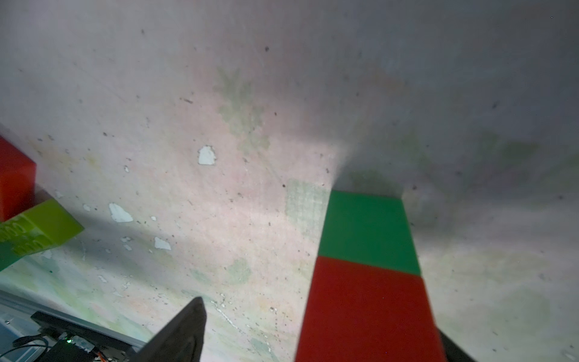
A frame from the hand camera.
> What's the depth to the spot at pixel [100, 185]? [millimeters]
141
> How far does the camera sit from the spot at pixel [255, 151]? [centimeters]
10.0
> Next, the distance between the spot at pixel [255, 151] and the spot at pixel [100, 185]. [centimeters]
12.4
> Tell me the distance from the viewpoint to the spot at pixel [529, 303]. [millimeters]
105
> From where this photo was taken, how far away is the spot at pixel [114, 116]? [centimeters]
11.0
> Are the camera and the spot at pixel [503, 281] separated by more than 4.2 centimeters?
yes
